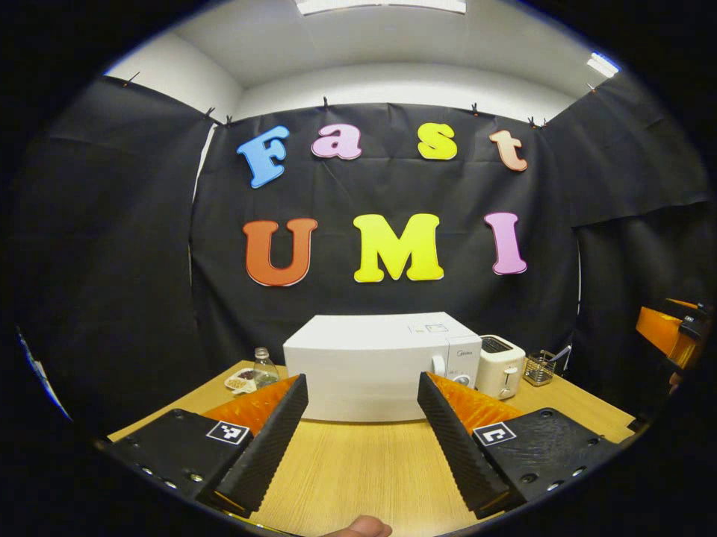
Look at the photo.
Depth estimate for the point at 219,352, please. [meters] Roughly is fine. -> 0.85 meters
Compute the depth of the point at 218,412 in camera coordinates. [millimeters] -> 79 millimeters
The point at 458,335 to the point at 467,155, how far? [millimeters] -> 938 millimeters
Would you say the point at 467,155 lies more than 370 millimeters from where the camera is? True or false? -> true
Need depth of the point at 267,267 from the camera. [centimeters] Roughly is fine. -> 89 centimeters
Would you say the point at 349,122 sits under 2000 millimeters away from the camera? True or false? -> true
